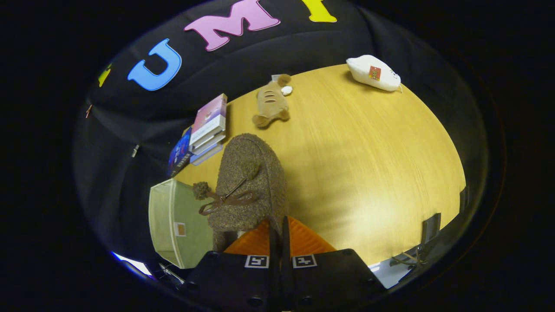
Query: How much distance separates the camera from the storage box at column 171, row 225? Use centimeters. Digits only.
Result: 20.7
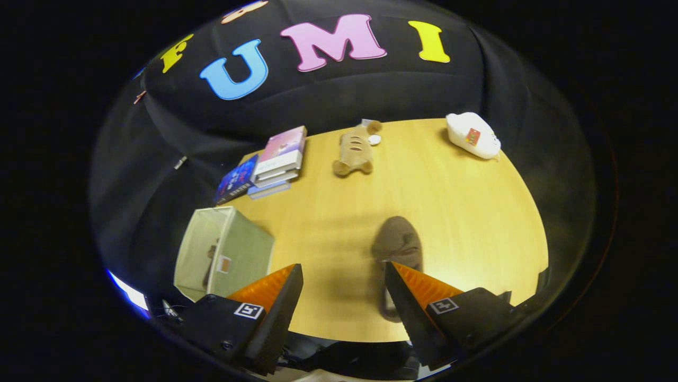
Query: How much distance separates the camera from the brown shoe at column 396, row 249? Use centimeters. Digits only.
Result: 27.8
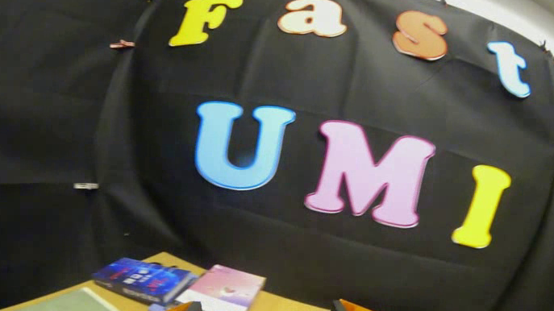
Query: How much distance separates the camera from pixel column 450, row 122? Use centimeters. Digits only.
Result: 71.2
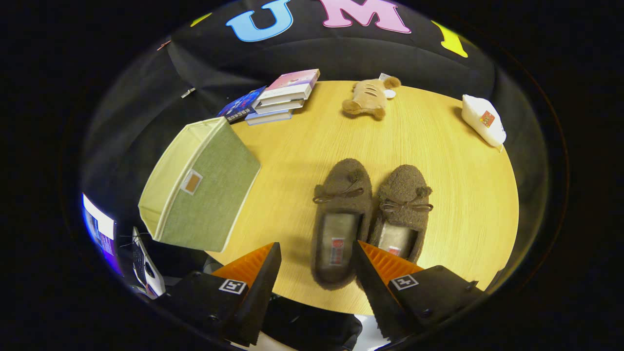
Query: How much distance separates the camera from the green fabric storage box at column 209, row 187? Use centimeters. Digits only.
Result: 24.9
